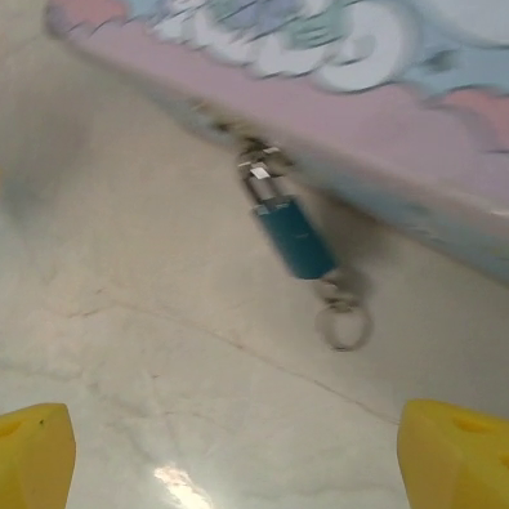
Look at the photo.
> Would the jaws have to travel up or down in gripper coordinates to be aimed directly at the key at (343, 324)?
down
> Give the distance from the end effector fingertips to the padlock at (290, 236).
6.8 cm
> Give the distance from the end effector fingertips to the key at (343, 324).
8.0 cm
